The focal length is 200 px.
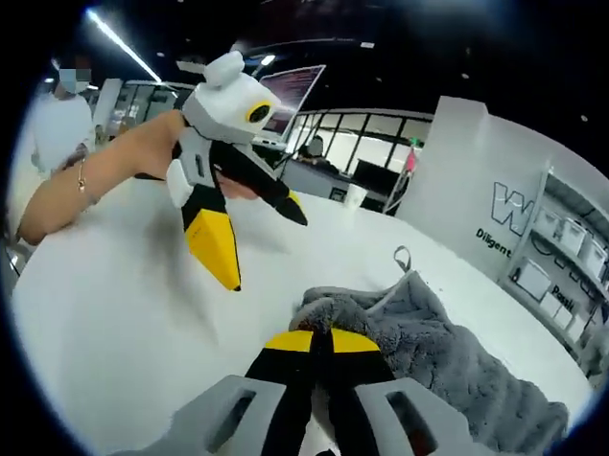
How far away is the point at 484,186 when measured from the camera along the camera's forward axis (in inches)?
65.79

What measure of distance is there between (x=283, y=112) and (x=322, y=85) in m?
4.922

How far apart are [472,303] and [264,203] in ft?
1.662

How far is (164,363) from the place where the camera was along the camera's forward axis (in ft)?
0.262

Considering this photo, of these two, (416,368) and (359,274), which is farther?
(359,274)

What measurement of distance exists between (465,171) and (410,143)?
1.452 m

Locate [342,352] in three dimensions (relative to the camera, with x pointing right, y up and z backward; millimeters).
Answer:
(17, -55, -77)

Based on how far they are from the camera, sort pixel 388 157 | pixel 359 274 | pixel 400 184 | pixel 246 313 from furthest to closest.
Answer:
pixel 388 157, pixel 400 184, pixel 359 274, pixel 246 313

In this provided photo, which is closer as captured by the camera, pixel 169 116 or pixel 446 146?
pixel 169 116

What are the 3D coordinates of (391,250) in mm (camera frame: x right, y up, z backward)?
(197, -50, -429)

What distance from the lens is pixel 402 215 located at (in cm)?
254.0

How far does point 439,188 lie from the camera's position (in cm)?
213.9

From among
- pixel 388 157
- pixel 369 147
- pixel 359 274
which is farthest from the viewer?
pixel 369 147

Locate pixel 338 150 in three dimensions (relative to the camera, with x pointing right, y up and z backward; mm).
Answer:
(816, 1928, -4767)

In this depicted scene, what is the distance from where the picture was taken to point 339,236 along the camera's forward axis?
1.311 feet

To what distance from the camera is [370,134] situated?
3.942 metres

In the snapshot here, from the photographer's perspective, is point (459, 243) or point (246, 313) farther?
point (459, 243)

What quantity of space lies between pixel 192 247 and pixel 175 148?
86 mm

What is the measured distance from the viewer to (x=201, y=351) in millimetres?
101

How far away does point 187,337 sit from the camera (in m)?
0.105

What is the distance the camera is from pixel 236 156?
201 mm

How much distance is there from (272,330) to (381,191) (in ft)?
9.862

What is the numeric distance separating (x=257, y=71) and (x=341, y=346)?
5.493 m
